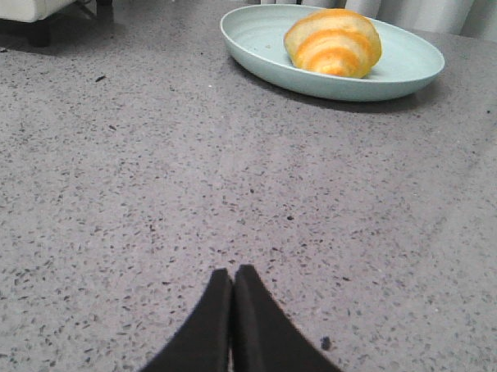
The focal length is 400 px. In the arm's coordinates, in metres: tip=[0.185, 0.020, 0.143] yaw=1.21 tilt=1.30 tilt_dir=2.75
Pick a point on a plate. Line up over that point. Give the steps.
Plate: pixel (410, 63)
Where the gripper would land: (232, 368)
Offset right in the picture ≈ 0.175 m
Offset up in the picture ≈ 0.303 m
Picture right, in the arm's axes = (cos(yaw), sin(yaw)) = (cos(1.21), sin(1.21)) = (0.353, 0.936)
Picture up, in the arm's axes = (-sin(yaw), cos(yaw)) = (-0.936, 0.353)
Move = offset right × picture right + offset up × picture up = 0.175 × (0.353, 0.936) + 0.303 × (-0.936, 0.353) = (-0.222, 0.271) m
New position = tip + move = (0.185, 0.020) + (-0.222, 0.271) = (-0.037, 0.291) m
Length of the move = √((-0.222)² + 0.271²) = 0.350 m
Lined up before moving (within 0.02 m)? 0.350 ≥ 0.02, so no
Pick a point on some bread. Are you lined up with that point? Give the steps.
Bread: pixel (335, 41)
Where the gripper would land: (232, 368)
Offset right in the picture ≈ 0.084 m
Offset up in the picture ≈ 0.250 m
Picture right, in the arm's axes = (cos(yaw), sin(yaw)) = (cos(1.21), sin(1.21)) = (0.353, 0.936)
Picture up, in the arm's axes = (-sin(yaw), cos(yaw)) = (-0.936, 0.353)
Move = offset right × picture right + offset up × picture up = 0.084 × (0.353, 0.936) + 0.250 × (-0.936, 0.353) = (-0.204, 0.167) m
New position = tip + move = (0.185, 0.020) + (-0.204, 0.167) = (-0.019, 0.187) m
Length of the move = √((-0.204)² + 0.167²) = 0.264 m
Lined up (within 0.02 m)? 0.264 ≥ 0.02, so no
